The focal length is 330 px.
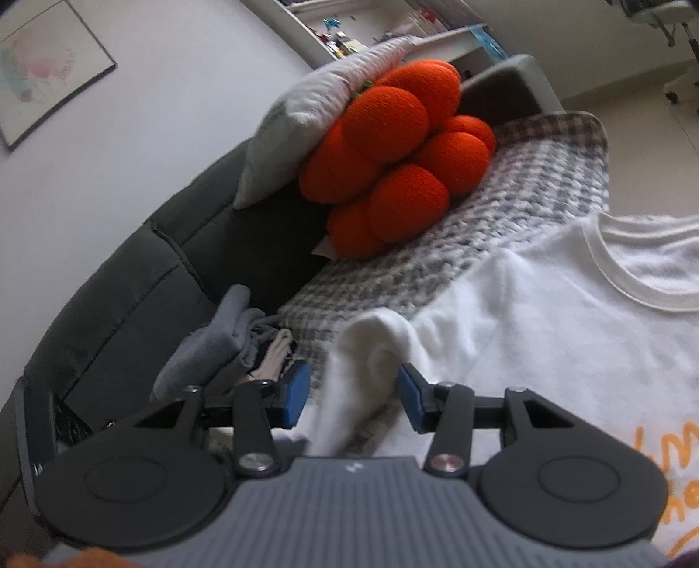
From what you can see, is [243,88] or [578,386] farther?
[243,88]

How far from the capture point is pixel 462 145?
0.444 m

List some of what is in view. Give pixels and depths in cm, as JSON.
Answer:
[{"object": "grey-and-white checked blanket", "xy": [524, 187], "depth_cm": 39.2}, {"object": "white pillow", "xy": [314, 113], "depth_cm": 42.9}, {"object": "white T-shirt", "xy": [546, 328], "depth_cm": 16.9}]

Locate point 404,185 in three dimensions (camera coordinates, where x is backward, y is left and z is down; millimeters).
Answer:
(-462, -78, -154)

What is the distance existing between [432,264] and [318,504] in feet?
1.111

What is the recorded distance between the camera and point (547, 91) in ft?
1.597

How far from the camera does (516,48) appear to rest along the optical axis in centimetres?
134.2

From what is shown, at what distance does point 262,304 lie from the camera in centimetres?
70.7

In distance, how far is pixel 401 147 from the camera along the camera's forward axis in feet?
1.478

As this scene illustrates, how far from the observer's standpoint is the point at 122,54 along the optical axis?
2.452 ft

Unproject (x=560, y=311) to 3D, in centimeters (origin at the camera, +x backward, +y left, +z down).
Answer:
(-16.9, -12.7, 1.3)

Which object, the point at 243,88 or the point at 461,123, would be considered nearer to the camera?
the point at 461,123

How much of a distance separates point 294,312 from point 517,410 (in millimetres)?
508

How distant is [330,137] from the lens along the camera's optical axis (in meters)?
0.475

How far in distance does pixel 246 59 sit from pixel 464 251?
1.245 meters

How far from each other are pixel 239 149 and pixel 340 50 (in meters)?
0.736

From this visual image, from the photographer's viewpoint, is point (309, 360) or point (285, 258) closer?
point (309, 360)

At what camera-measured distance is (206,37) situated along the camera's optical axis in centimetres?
92.5
